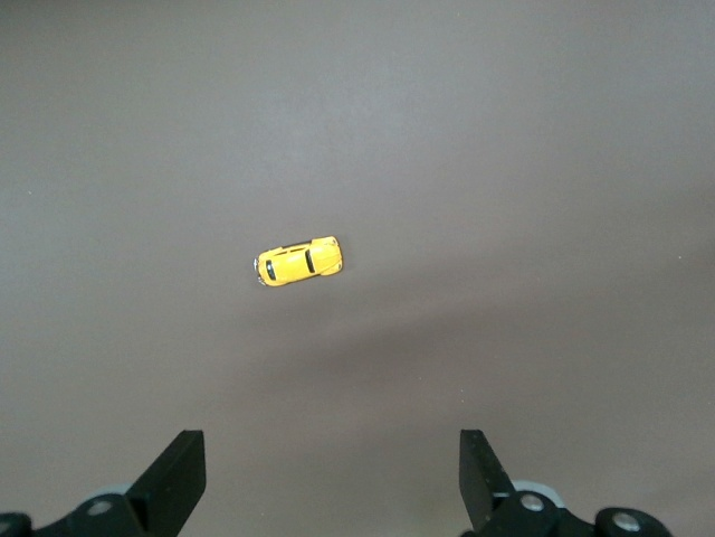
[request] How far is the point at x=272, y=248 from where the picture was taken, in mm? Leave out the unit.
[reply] 558
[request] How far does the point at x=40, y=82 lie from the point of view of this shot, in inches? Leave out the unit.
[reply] 20.4
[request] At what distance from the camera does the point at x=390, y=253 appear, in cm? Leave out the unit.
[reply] 56.2
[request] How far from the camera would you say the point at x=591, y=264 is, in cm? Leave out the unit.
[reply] 56.8
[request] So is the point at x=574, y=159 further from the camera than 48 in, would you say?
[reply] Nope
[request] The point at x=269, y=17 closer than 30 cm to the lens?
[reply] Nope
